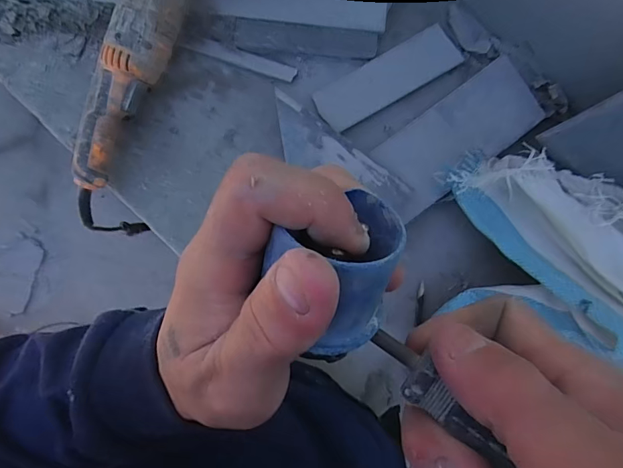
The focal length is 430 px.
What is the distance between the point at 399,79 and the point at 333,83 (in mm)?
80

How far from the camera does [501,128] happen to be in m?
0.505

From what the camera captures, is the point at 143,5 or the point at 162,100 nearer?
the point at 143,5

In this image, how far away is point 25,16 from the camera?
478 mm

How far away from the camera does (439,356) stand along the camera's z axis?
13.5 cm

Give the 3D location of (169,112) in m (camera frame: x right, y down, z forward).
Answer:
(-0.168, -0.144, 0.502)

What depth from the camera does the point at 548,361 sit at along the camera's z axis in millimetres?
143

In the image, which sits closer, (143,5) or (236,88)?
(143,5)

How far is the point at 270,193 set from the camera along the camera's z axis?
116 mm

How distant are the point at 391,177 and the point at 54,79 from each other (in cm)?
40.7

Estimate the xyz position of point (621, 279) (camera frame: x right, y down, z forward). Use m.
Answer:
(0.282, 0.042, 0.393)

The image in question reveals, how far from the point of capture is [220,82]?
50.8cm

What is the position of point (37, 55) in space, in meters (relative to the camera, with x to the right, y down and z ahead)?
(-0.316, -0.206, 0.487)

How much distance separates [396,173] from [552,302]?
0.692ft

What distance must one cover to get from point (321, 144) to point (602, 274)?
30.4 centimetres

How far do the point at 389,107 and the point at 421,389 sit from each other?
1.408 feet

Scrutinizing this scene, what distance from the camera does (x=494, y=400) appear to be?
11.9cm

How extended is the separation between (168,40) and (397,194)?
0.300m

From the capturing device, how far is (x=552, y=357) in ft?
0.470

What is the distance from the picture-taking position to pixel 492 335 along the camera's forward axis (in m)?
0.161

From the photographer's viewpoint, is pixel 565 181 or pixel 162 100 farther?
pixel 162 100
